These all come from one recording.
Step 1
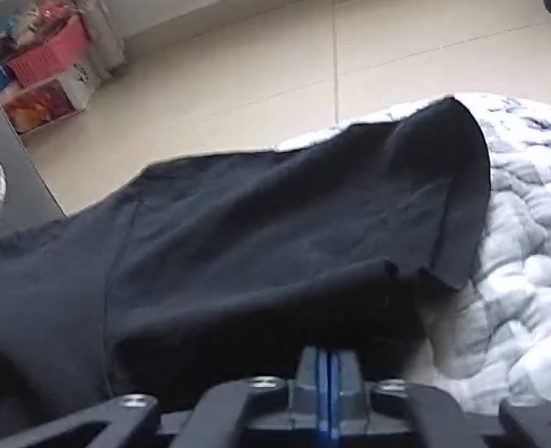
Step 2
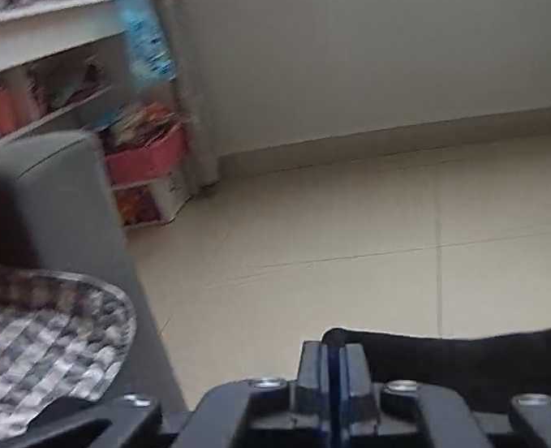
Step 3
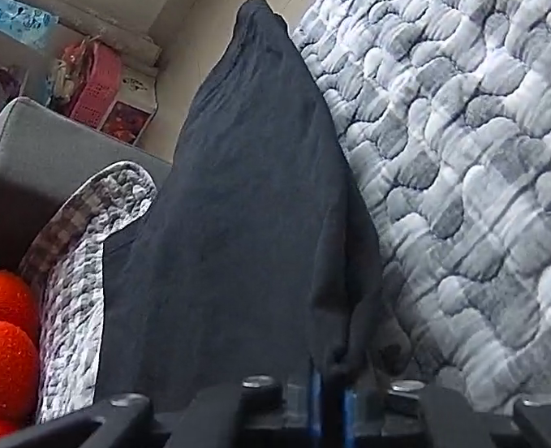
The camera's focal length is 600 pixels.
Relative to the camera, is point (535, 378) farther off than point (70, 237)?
no

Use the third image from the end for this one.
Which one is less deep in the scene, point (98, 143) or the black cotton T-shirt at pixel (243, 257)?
the black cotton T-shirt at pixel (243, 257)

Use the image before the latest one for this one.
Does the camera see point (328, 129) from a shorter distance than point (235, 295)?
no

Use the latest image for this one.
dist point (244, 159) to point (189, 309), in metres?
0.07 metres

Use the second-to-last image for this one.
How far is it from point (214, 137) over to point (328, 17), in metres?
0.61 metres

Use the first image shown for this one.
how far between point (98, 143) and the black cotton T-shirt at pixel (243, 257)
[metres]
1.52 metres

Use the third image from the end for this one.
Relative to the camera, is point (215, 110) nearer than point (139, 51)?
yes

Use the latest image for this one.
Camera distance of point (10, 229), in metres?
0.76 metres

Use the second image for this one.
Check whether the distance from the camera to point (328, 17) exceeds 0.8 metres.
yes

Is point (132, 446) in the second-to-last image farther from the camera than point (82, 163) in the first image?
no

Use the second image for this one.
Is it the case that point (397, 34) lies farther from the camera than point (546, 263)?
yes

